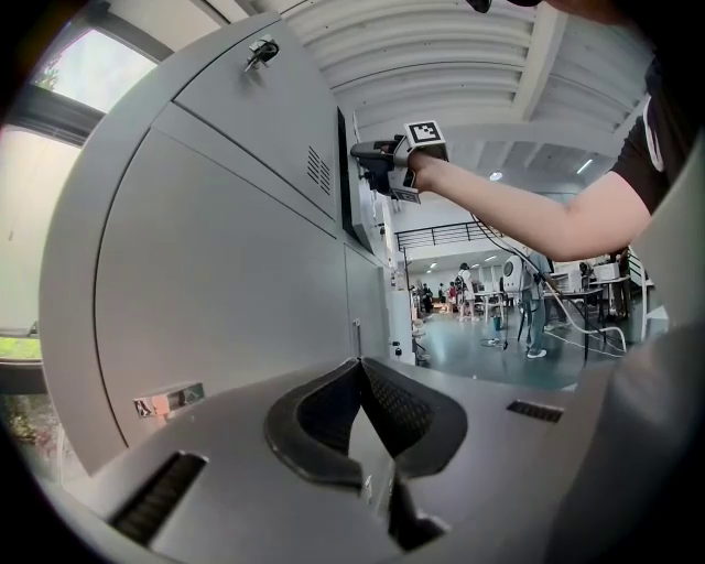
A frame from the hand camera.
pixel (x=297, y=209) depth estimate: 0.185 m
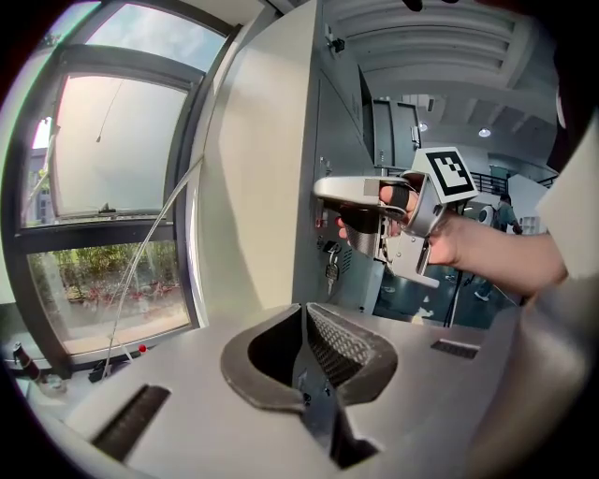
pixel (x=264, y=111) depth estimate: 0.189 m
